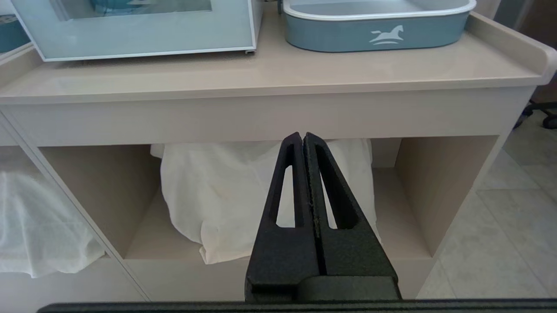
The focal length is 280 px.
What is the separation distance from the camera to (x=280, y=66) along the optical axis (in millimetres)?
458

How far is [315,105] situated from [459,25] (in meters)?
0.30

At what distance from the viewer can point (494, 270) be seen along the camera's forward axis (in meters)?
1.07

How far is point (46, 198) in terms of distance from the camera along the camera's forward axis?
2.411ft

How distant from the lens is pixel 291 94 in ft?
1.35

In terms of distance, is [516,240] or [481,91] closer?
[481,91]

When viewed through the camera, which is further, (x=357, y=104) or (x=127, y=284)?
(x=127, y=284)

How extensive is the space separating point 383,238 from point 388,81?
1.645 ft

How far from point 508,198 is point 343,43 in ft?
4.25

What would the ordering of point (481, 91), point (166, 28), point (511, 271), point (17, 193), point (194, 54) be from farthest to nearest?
point (511, 271), point (17, 193), point (194, 54), point (166, 28), point (481, 91)

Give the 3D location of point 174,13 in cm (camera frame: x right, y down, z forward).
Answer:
(-16.7, -22.6, 44.9)

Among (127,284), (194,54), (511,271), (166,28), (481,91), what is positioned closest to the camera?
(481,91)

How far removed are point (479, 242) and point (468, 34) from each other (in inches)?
38.39

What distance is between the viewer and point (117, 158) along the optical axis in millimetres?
745

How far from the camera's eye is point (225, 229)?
73.0 centimetres

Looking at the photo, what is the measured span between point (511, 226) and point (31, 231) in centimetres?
170.8

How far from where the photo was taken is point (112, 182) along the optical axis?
0.72 metres

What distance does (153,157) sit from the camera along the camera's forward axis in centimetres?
91.8

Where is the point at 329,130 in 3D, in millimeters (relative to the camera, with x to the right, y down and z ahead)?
(81, -41, 463)

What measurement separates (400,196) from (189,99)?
0.69 m

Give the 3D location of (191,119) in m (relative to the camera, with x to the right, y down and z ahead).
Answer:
(-0.141, -0.059, 0.452)

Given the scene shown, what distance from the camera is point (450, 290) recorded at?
1032 millimetres
